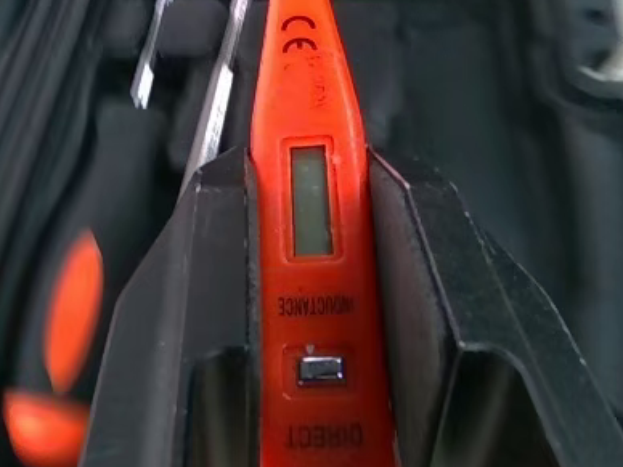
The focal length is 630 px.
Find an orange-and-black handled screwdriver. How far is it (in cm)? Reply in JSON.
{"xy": [326, 411], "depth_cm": 7.5}
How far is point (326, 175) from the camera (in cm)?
8.6
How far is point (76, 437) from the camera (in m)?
0.125
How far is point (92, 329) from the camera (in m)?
0.133
